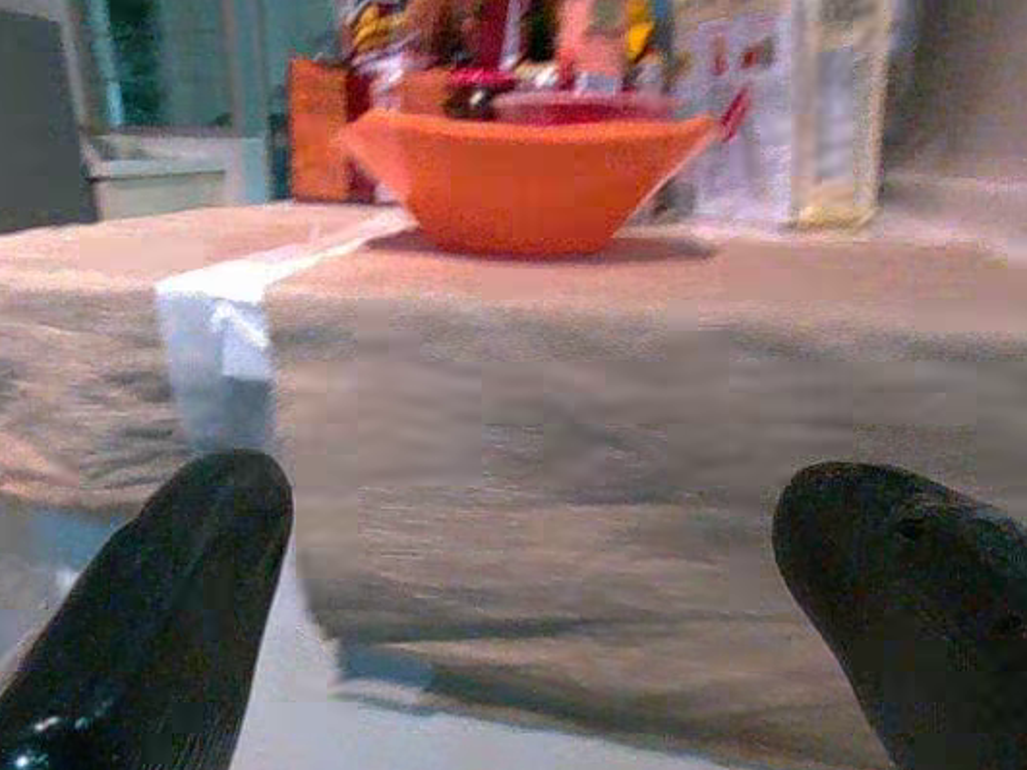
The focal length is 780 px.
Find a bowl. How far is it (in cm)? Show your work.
Location: (544, 107)
Endpoints: (494, 108), (674, 108)
Size in pixels = 674 - 494 = 180 px
Real size ≈ 12.0 cm
Distance from the camera = focal length * real size / size in pixels = 780 * 12.0 / 180 = 52.0 cm
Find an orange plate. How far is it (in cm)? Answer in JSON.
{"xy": [496, 188], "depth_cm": 33.5}
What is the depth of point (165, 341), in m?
0.301
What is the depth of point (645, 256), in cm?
37.3
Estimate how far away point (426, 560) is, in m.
0.303
